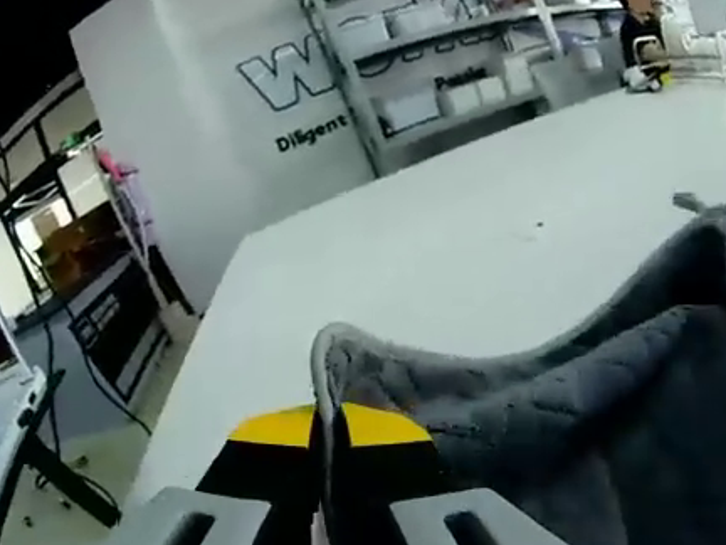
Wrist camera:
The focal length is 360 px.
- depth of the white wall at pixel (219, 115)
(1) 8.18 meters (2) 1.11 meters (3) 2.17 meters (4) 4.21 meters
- 3
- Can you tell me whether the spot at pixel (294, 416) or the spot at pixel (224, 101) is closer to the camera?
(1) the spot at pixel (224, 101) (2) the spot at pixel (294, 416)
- 2
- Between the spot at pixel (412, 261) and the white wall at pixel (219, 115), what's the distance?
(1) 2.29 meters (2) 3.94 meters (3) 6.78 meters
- 1
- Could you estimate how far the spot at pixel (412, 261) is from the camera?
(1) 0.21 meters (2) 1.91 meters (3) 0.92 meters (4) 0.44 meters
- 4
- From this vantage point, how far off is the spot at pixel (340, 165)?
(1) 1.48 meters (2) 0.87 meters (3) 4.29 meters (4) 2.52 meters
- 4
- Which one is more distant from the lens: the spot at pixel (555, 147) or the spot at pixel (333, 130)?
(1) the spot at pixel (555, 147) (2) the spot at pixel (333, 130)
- 2
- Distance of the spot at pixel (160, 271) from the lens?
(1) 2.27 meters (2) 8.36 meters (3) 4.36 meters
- 1
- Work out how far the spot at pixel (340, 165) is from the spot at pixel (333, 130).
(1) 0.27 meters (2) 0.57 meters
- 1
